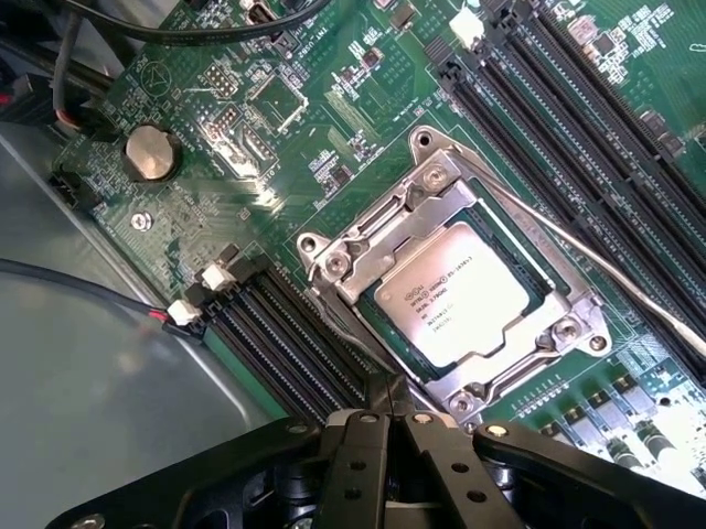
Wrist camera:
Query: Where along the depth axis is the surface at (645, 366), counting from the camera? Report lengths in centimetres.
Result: It's about 15.2 cm away.
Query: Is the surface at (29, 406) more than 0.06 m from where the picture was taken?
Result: yes
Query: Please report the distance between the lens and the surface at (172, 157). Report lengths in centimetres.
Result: Around 16.3 cm.
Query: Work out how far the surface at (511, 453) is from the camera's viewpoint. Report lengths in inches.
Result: 3.7 in or so.
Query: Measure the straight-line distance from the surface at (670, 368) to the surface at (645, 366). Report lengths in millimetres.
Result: Somewhere around 8 mm.
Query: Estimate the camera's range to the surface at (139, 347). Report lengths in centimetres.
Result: About 15.7 cm.
